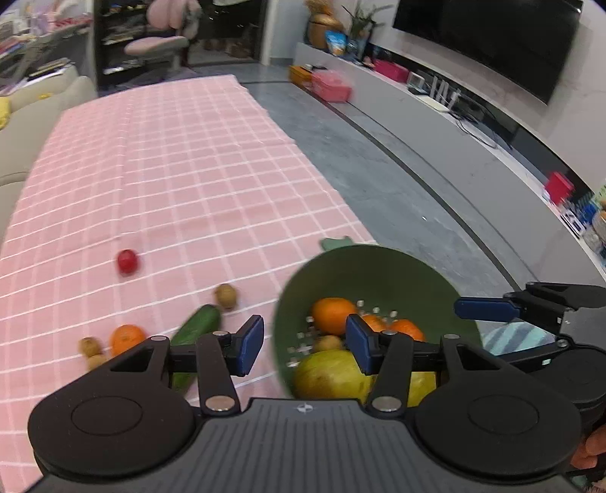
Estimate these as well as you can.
What distance is the spot at pixel x=262, y=214 from the camera at? Give it in millimeters. Digits only.
Answer: 397
How far is the spot at pixel x=385, y=115 from me, looking through this camera? Give it in millimeters. Digits only.
Answer: 1667
Let me know the depth of the spot at pixel x=517, y=98. Give it in millimeters. Digits only.
Answer: 1042
For this image, determine the depth of the spot at pixel x=111, y=102. Give it in millimeters. Digits only.
Answer: 634
In this image, which is closer: the spot at pixel x=336, y=346 or the spot at pixel x=120, y=370?
Answer: spot at pixel x=120, y=370
